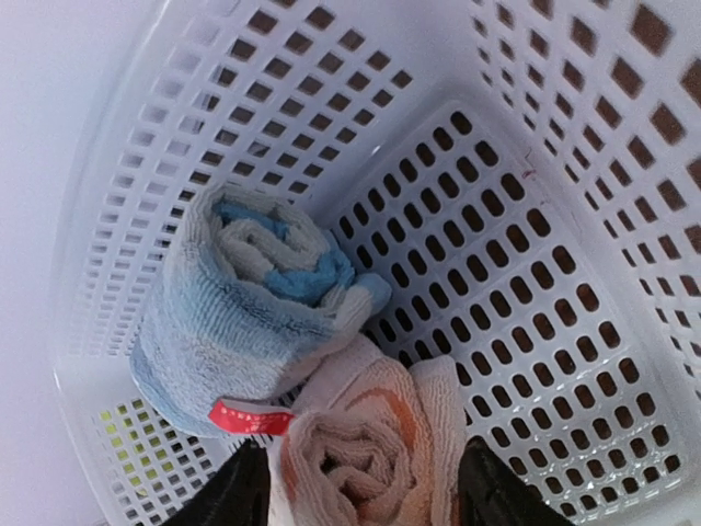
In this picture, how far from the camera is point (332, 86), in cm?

12.0

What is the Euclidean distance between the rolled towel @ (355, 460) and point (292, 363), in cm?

4.1

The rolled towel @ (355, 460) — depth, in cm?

11.3

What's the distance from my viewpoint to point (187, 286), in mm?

111

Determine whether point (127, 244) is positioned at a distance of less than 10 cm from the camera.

No

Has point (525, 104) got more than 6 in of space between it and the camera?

No

